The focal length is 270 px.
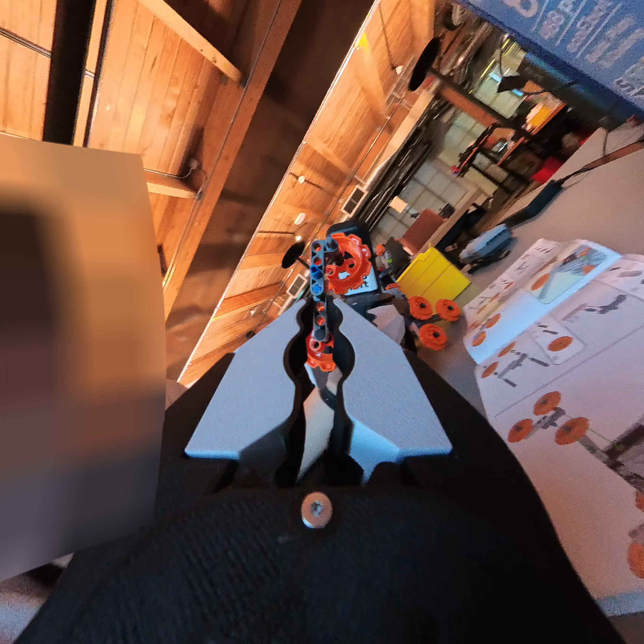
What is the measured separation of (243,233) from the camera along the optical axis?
3.275 m

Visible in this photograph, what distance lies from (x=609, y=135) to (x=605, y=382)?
0.527 meters

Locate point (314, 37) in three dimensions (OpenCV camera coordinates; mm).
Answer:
(-66, -2589, 2458)

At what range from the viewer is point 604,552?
90mm

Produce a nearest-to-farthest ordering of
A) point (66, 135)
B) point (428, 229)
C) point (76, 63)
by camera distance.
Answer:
point (76, 63), point (66, 135), point (428, 229)

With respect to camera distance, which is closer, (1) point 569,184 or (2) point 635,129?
(2) point 635,129

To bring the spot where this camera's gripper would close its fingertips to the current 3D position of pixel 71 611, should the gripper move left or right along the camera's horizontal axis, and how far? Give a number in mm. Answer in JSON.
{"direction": "left", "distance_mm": 37}

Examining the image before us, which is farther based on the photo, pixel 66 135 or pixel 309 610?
pixel 66 135

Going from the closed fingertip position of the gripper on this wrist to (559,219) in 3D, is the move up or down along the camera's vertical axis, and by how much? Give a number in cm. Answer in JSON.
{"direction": "up", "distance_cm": 11.9}

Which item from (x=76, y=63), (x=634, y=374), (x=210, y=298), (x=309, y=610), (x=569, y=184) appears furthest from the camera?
(x=210, y=298)

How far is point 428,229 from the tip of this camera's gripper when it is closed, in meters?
2.893

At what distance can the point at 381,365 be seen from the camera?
0.089 m

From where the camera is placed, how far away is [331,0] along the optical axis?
7.721 feet

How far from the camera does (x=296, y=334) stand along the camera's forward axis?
0.340 ft

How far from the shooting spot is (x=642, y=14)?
0.356 ft

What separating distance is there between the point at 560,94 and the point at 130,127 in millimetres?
3162

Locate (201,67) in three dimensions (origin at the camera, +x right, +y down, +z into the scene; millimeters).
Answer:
(-1133, -2393, 2545)

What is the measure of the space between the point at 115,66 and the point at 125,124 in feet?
1.320

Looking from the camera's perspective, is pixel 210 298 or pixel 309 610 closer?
pixel 309 610

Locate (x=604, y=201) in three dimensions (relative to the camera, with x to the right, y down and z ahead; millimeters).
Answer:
(287, -123, 275)

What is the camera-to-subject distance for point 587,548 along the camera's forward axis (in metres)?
0.094

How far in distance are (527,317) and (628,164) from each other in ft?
0.777

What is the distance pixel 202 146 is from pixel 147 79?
782mm

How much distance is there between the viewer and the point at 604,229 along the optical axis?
9.32 inches

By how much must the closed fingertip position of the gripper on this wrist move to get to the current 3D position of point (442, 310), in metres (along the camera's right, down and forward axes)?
(0.179, -0.004, 0.245)

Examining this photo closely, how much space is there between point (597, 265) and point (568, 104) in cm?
43.6

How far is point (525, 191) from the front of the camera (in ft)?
14.536
